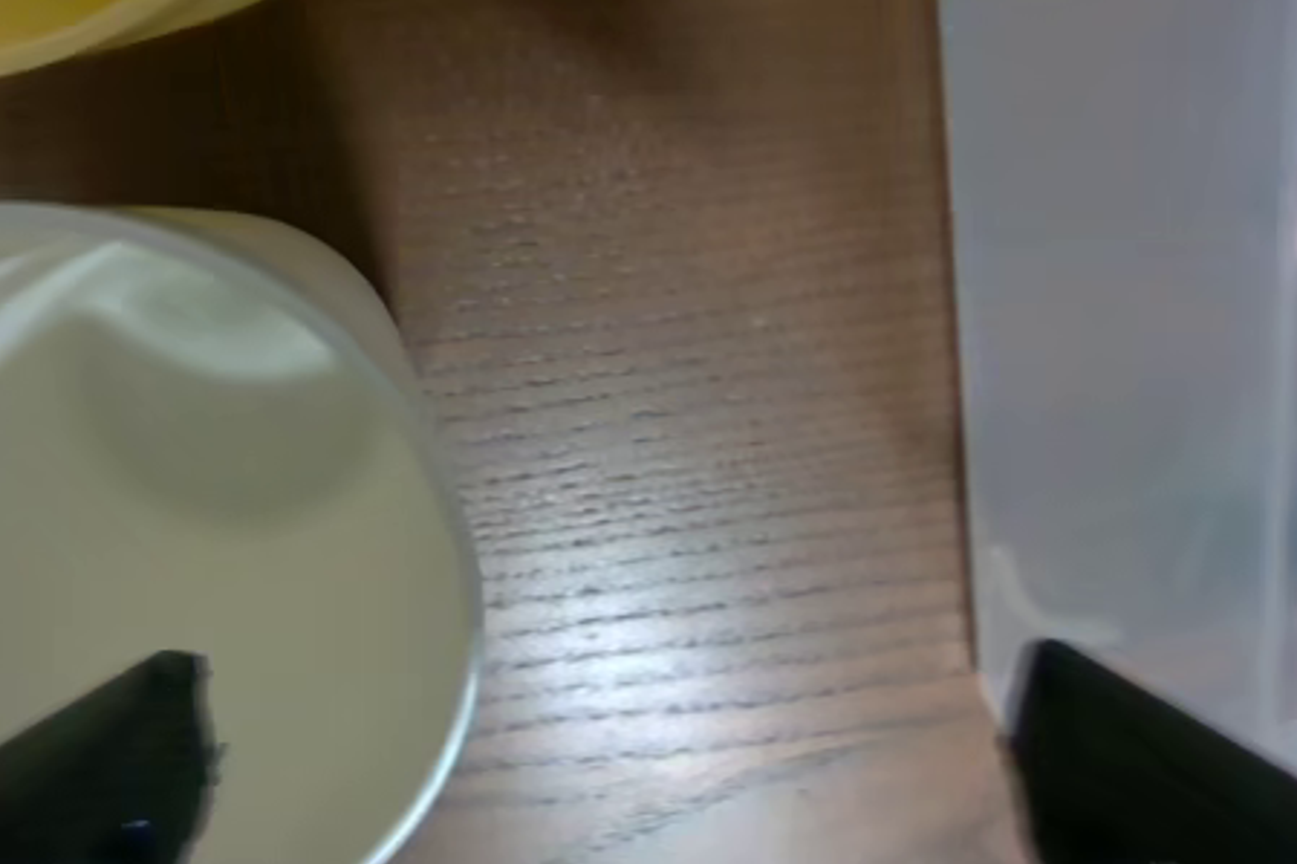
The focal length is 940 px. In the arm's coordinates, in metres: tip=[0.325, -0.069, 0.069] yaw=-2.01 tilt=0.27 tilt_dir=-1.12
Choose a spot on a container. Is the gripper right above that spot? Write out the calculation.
Container: at (47, 452)
Spot straight below the gripper: (509, 439)
Gap right in the picture ~ -0.078 m
Gap up in the picture ~ 0.003 m
Picture right, in the arm's axes = (cos(yaw), sin(yaw)) = (cos(-2.01), sin(-2.01)) = (-0.425, -0.905)
Picture up, in the arm's axes = (-sin(yaw), cos(yaw)) = (0.905, -0.425)
Move = gap right * picture right + gap up * picture up = -0.078 * (-0.425, -0.905) + 0.003 * (0.905, -0.425) = (0.036, 0.069) m
Goal = tip + move = (0.325, -0.069) + (0.036, 0.069) = (0.361, 0.000) m
Length of the move = sqrt(0.036**2 + 0.069**2) = 0.078 m
Lined up (within 0.02 m)? 0.078 >= 0.02, so no
